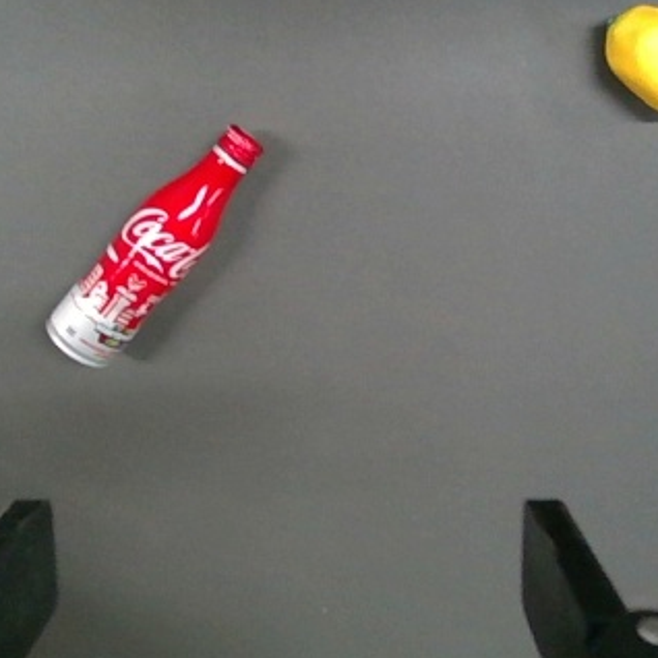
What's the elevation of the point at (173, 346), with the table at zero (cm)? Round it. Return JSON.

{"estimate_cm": 0}

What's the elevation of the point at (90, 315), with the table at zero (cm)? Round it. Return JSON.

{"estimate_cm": 4}

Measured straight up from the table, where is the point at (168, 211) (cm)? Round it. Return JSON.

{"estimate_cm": 4}

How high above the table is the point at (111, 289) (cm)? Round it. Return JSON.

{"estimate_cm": 4}

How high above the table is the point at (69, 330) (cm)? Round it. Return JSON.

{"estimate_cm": 4}

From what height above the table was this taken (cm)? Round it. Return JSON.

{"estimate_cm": 56}

